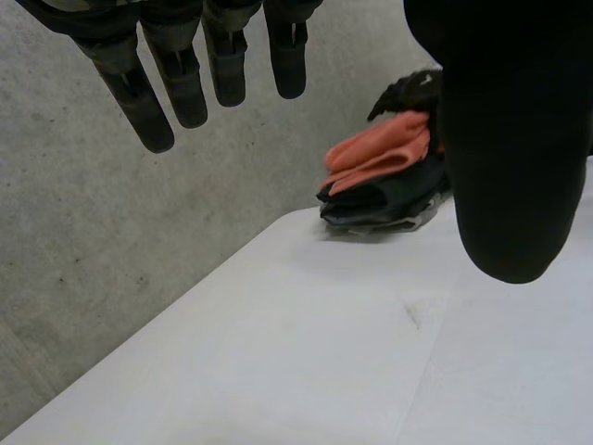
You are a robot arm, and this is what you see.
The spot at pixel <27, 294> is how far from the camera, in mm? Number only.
554
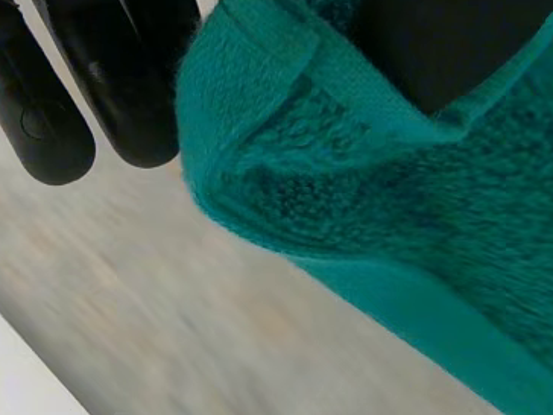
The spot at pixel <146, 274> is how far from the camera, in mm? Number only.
539
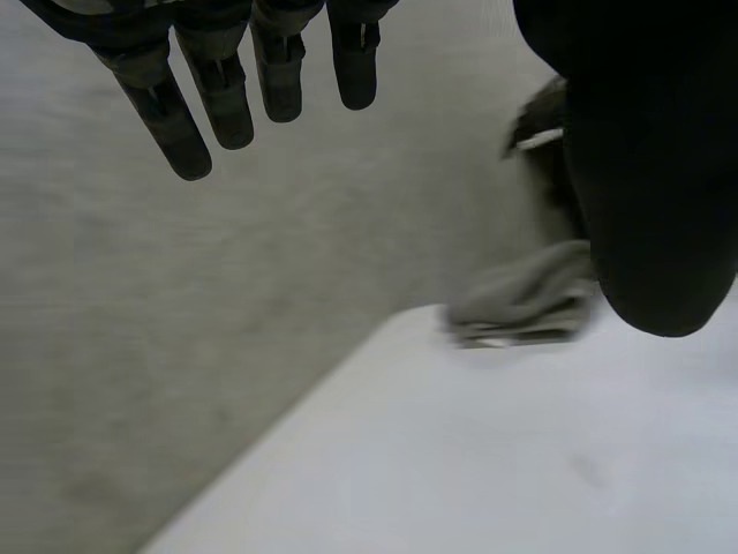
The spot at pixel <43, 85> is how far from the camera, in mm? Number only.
587
